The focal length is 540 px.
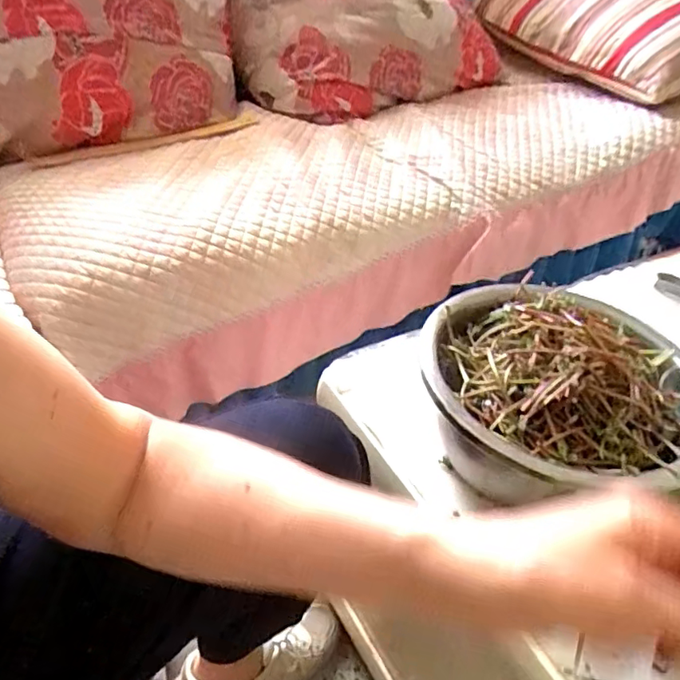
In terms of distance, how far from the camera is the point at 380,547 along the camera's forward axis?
0.249 metres

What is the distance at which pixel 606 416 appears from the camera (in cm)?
40.7

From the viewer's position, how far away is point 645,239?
54.32 inches

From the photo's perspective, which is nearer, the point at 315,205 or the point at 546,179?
the point at 315,205

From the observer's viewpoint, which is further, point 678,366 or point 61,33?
point 61,33

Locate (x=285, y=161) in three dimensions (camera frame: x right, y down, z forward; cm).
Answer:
(-10.7, -32.7, 109.0)

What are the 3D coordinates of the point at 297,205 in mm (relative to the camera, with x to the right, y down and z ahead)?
(-75, -219, 967)

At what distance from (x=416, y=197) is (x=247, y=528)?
87.2cm

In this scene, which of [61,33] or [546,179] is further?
[546,179]

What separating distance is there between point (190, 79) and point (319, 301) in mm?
570

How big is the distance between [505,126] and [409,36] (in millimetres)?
341

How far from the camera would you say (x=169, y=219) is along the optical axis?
89.6 centimetres

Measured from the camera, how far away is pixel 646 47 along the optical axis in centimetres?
132.1

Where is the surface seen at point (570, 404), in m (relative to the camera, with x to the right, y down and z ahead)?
(0.172, 0.051, 0.409)

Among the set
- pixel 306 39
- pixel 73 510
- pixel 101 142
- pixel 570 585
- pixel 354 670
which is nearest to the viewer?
pixel 570 585

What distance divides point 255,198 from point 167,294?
0.265m

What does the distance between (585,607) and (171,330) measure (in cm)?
73.2

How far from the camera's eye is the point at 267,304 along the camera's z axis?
0.903 meters

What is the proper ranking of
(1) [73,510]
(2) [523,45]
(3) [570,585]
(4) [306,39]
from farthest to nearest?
(2) [523,45]
(4) [306,39]
(1) [73,510]
(3) [570,585]

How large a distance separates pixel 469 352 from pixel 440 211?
2.048 ft

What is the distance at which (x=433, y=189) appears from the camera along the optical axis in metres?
1.071

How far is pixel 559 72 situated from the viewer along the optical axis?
1509mm

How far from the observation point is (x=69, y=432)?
0.255 m
